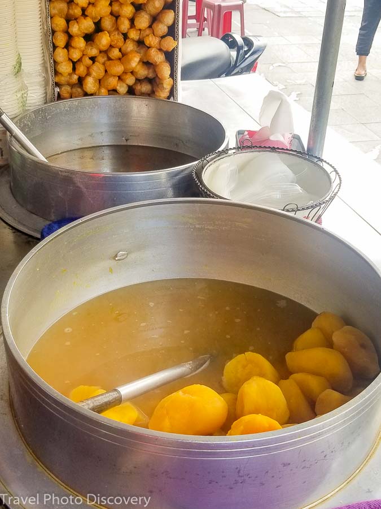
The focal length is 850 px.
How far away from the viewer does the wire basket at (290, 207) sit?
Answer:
Roughly 135.1 centimeters.
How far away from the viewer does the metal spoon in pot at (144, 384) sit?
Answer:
Roughly 107.2 centimeters.
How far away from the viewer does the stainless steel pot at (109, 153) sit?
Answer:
Roughly 173.4 centimeters.
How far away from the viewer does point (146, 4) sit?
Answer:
Roughly 170.0 centimeters.
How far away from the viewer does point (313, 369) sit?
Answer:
Roughly 109.5 centimeters.
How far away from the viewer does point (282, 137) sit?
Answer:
Roughly 157.3 centimeters.
